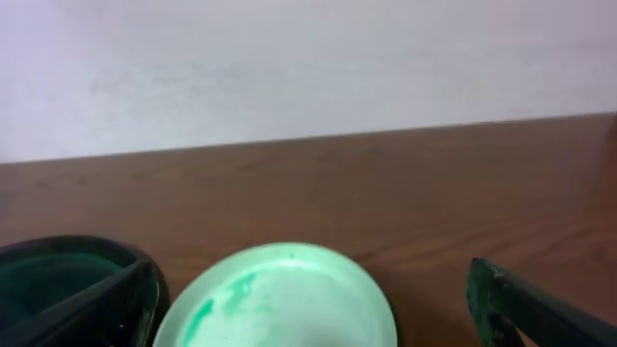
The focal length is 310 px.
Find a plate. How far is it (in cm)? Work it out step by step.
Position in the image: (285, 295)
Edges: (180, 294), (384, 294)
Size in pixels = 384 - 180 = 204 px
Real size ~ 18.2 cm
Distance = focal length * real size / size in pixels = 310 * 18.2 / 204 = 27.7 cm
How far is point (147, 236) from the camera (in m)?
0.41
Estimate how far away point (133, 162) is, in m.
0.61
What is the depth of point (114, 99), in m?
0.59
